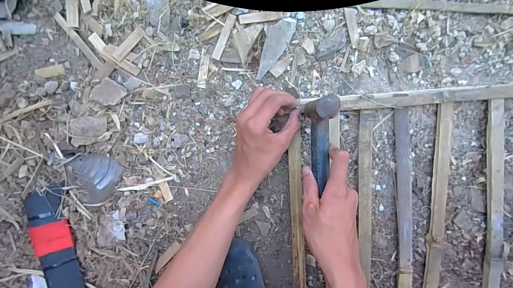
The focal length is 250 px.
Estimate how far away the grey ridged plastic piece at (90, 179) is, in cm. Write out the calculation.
Edges: (65, 170), (123, 170)
Actual size ≈ 10.1 cm
Apparent size = 123 - 65 = 58 px
Distance from the camera = focal length * actual size / apparent size = 250 * 10.1 / 58 = 43.5 cm
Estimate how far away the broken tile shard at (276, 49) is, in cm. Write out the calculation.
Edges: (287, 18), (257, 79)
Actual size ≈ 11.1 cm
Apparent size = sqrt((287 - 257)^2 + (79 - 18)^2) = 68 px
Distance from the camera = focal length * actual size / apparent size = 250 * 11.1 / 68 = 40.8 cm
